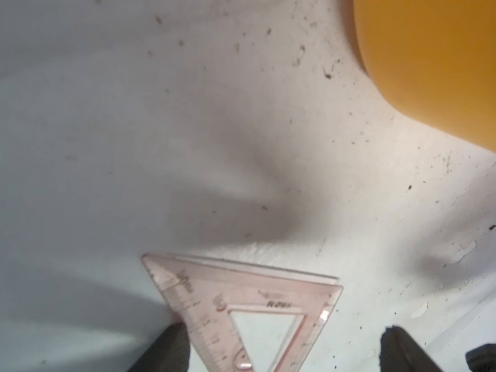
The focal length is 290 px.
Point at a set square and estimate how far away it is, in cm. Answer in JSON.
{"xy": [262, 288], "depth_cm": 10.9}
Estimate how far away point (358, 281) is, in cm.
14.2
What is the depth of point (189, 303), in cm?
9.4
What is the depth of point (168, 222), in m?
0.080
